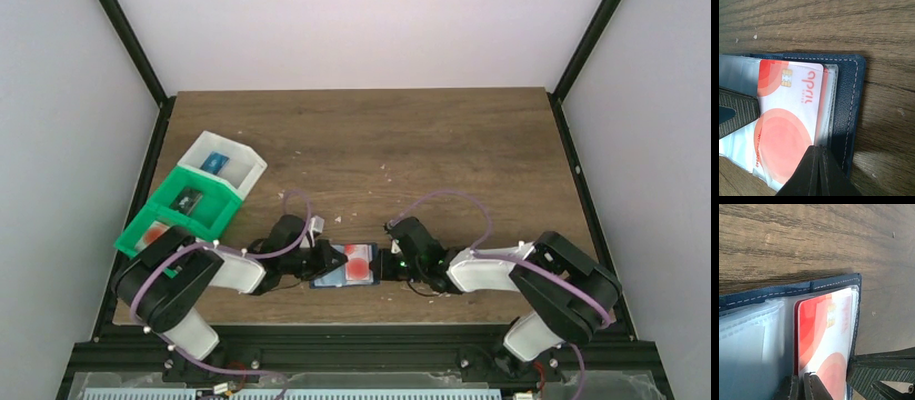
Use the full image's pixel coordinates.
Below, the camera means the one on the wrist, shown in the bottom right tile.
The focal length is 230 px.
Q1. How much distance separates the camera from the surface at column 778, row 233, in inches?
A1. 3.6 in.

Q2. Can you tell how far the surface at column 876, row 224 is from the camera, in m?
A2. 0.177 m.

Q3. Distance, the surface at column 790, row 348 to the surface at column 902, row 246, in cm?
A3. 19.6 cm.

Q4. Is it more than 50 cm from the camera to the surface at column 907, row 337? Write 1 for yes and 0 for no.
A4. 0

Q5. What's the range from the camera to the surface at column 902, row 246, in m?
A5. 0.241 m.

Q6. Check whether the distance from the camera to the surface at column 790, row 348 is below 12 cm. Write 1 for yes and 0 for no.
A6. 1

